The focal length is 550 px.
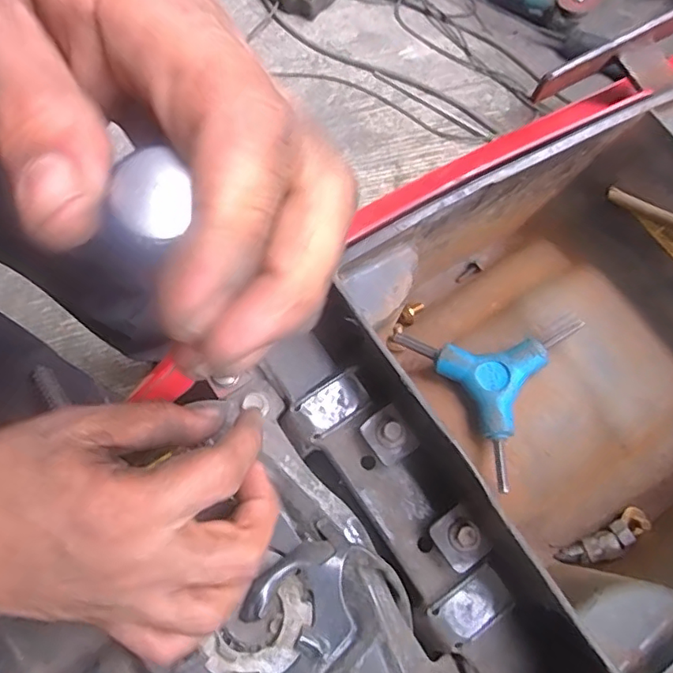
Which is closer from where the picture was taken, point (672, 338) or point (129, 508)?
point (129, 508)

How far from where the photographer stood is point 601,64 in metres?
0.309

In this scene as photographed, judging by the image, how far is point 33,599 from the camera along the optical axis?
20.5 centimetres

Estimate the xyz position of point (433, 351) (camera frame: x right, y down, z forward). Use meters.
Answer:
(0.055, 0.009, 0.312)

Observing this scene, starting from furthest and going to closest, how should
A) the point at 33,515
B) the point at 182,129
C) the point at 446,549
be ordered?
the point at 446,549, the point at 33,515, the point at 182,129

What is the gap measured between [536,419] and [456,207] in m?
0.123

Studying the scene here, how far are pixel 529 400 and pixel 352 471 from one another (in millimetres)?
104

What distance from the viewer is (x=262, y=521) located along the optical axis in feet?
0.752

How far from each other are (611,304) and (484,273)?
0.250ft

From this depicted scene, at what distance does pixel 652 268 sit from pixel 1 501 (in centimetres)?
32.3

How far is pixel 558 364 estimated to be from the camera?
30.7 centimetres

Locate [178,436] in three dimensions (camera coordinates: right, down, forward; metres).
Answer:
(-0.070, 0.044, 0.243)

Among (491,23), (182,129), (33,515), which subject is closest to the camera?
(182,129)

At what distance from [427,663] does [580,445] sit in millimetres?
138

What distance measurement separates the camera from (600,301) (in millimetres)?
317

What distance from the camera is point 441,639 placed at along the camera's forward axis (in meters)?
0.268

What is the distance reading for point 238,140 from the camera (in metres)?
0.103

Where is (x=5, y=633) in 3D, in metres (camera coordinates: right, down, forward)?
(-0.151, 0.135, 0.251)

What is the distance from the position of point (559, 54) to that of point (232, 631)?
60.50 inches

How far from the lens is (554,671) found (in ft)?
0.883

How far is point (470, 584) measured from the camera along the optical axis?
0.274m

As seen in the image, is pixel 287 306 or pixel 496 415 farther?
pixel 496 415
